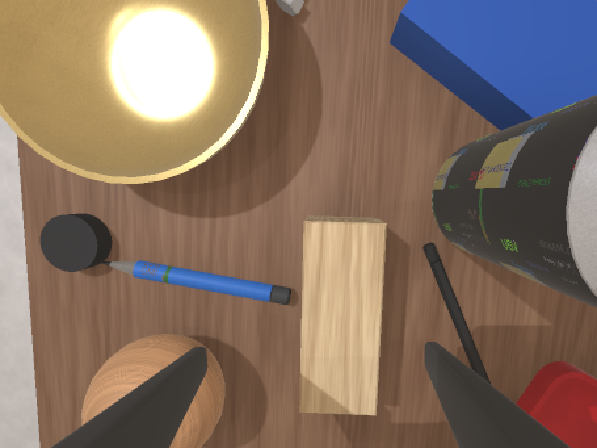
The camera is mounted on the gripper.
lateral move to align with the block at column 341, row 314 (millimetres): 11 to the right
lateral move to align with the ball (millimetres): 81 to the left
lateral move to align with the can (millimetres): 62 to the right
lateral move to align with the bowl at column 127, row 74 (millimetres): 105 to the left
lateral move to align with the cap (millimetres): 137 to the left
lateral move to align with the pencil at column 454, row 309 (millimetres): 79 to the right
